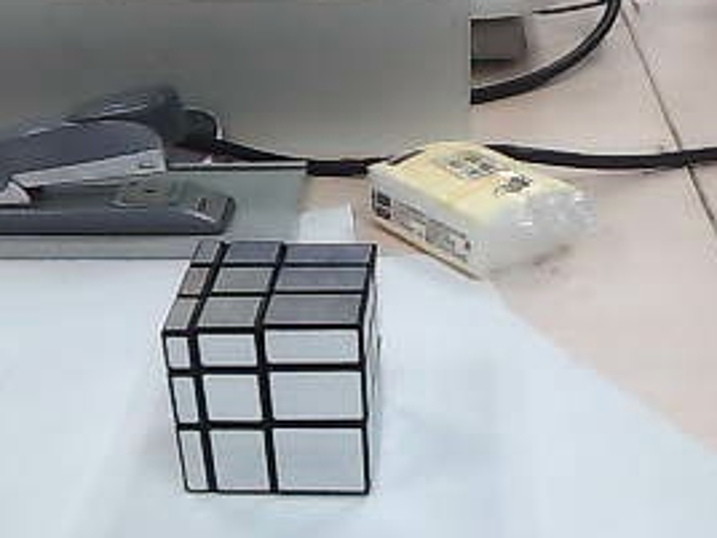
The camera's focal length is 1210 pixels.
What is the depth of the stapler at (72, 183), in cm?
50.3
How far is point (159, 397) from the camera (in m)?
0.41
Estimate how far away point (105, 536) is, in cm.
35.2
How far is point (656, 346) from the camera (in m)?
0.43
